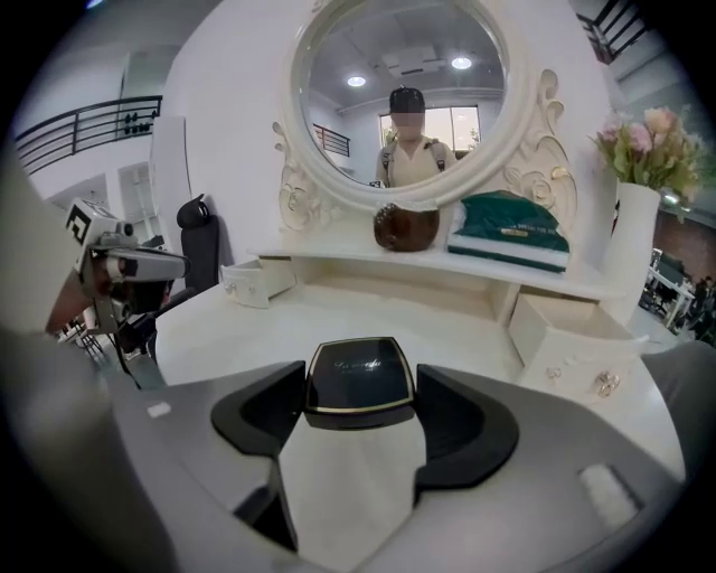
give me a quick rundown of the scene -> A gripper is holding a dark, gold-edged case over a white dressing table with an ornate round mirror. A brown rounded container and a green and white pack sit on the shelf, and a small drawer is open on each side. There's a vase of flowers on the right, and a person in a cap shows in the mirror.
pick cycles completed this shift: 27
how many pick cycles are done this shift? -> 27 pick cycles have been completed this shift.
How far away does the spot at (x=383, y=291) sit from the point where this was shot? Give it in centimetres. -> 32.8 cm
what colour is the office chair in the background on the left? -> The office chair is black.
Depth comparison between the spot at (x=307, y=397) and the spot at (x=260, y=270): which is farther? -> the spot at (x=260, y=270)
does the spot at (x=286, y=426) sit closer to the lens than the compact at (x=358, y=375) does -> yes
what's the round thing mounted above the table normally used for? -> Checking your reflection
